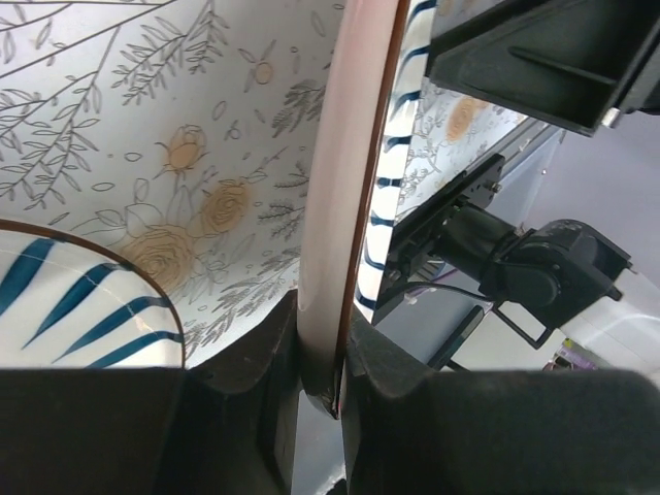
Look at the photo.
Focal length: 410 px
- How far is the spot at pixel <254, 386> to the spot at pixel <287, 59>?
(A) 8cm
(B) 4cm
(C) 15cm
- C
- Need the closer of the spot at pixel <174, 147> and the spot at pixel <254, 386> to the camera.
(A) the spot at pixel <174, 147>
(B) the spot at pixel <254, 386>
- B
- What distance is the spot at pixel <648, 228> from the camera at?
(A) 27cm
(B) 54cm
- B
- What's the range from the camera to the spot at pixel <633, 34>?
(A) 59cm
(B) 32cm
(C) 108cm
(D) 18cm
- D
